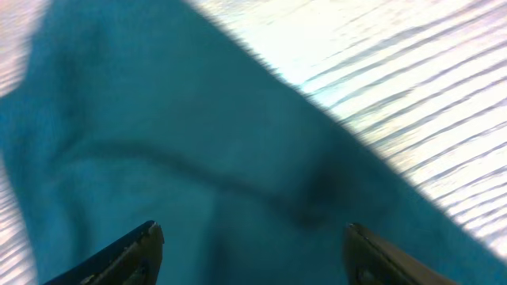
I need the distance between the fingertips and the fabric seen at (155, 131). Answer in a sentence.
That's about 0.106 m.
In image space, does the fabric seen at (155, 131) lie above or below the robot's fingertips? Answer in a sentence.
In the photo, the fabric seen at (155, 131) is above the robot's fingertips.
